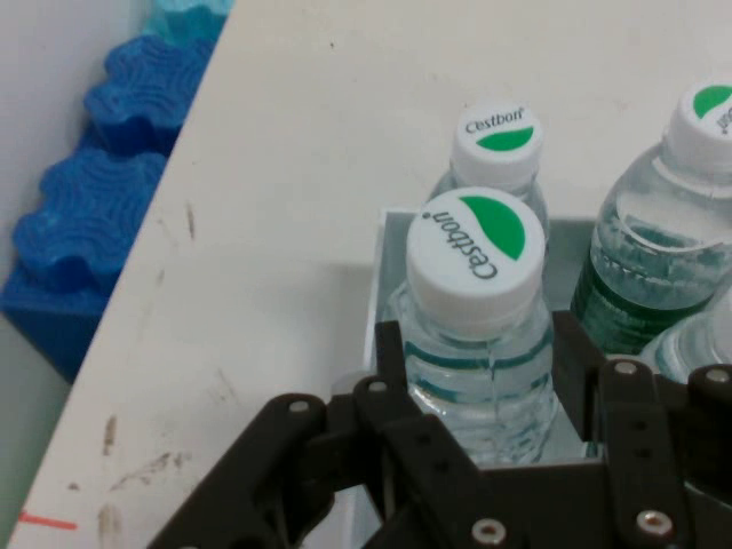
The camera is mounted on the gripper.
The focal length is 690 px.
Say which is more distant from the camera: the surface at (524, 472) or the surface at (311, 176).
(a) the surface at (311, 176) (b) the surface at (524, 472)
a
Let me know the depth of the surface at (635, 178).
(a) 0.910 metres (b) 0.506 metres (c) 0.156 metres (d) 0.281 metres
d
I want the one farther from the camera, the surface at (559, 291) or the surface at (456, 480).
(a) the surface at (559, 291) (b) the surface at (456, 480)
a
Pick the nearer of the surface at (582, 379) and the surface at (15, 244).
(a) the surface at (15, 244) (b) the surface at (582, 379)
b
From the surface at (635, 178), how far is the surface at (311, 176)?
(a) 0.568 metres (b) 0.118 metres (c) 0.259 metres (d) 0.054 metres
c
